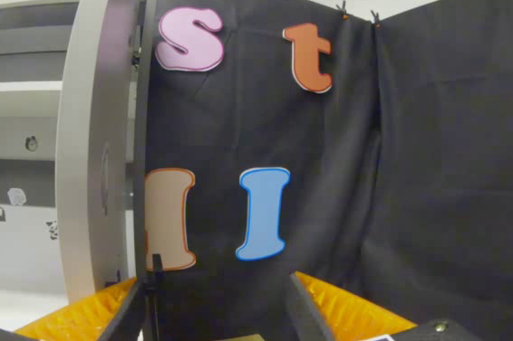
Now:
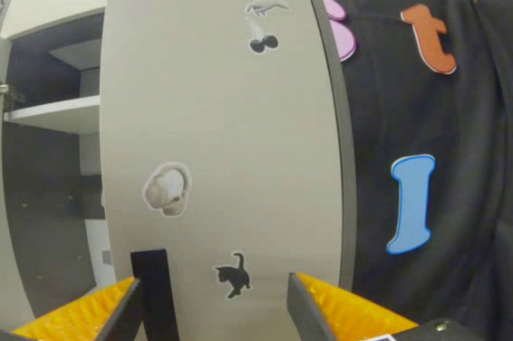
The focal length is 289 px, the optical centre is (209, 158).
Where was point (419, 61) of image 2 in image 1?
[289, 77]
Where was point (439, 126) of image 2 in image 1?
[299, 141]
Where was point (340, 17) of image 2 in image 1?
[215, 28]
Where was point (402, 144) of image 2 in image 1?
[255, 155]
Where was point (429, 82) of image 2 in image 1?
[295, 99]
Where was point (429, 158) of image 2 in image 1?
[283, 171]
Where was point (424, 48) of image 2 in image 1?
[299, 65]
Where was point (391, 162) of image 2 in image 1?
[240, 171]
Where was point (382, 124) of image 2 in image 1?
[235, 134]
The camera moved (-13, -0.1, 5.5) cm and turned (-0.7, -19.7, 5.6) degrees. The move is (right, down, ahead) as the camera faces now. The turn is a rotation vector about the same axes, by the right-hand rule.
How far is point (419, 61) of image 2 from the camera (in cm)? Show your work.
Match in image 1: (289, 77)
Lens distortion: too large to triangulate
Estimated depth ≈ 62.2 cm
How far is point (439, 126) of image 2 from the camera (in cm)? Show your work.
Match in image 1: (299, 141)
Lens distortion: too large to triangulate
Estimated depth ≈ 62.1 cm
